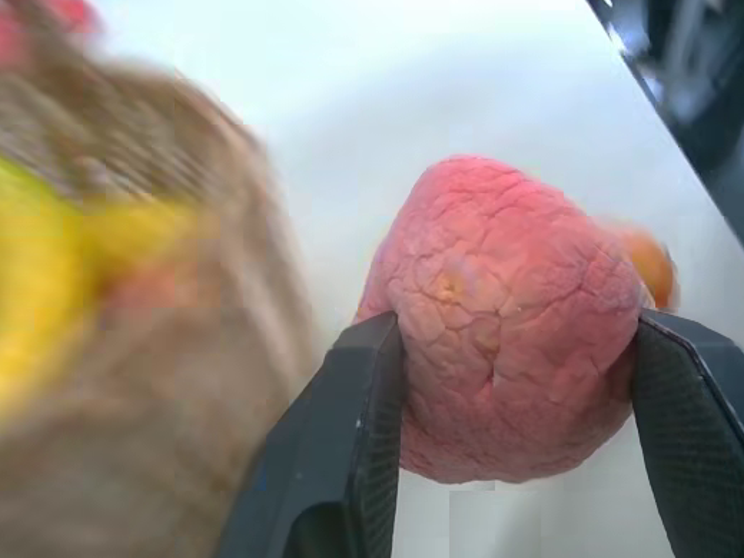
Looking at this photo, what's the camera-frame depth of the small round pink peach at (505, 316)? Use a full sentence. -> The range from the camera to the small round pink peach at (505, 316) is 8.3cm.
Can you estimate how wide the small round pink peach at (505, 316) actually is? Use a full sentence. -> The width across the small round pink peach at (505, 316) works out to 4.8cm.
